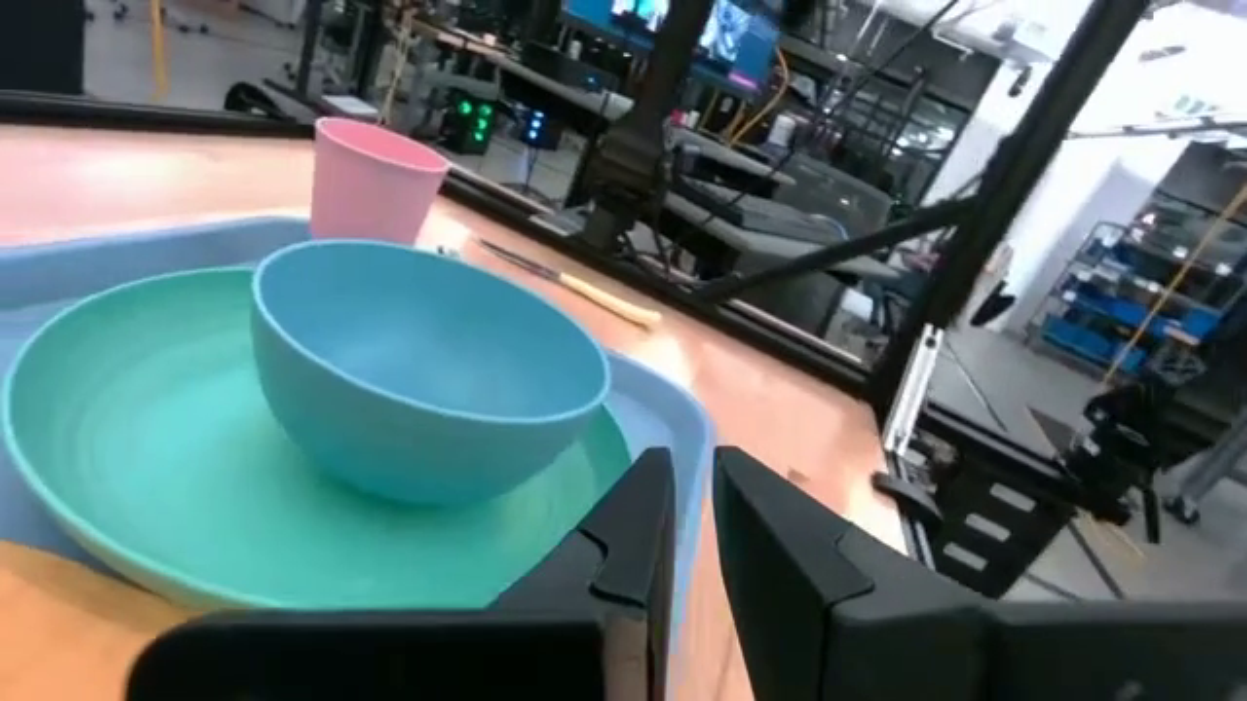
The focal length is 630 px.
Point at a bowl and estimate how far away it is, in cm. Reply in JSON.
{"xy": [435, 378], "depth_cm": 32.0}
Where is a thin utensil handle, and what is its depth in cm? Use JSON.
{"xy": [638, 314], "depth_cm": 62.1}
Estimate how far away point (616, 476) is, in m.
0.316
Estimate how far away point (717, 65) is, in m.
1.510
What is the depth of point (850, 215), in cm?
203.8
